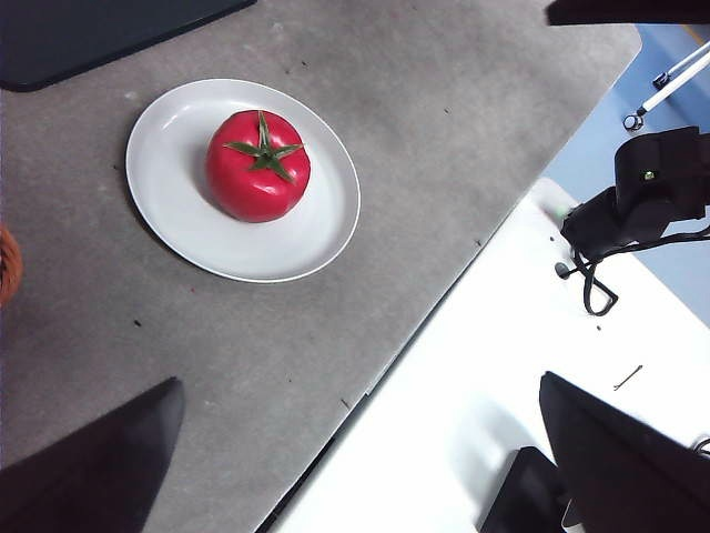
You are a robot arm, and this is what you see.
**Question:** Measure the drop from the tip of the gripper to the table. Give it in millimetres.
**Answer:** Roughly 250 mm.

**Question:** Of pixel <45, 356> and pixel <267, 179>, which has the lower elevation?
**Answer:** Pixel <45, 356>.

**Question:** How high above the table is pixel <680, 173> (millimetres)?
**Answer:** Roughly 137 mm.

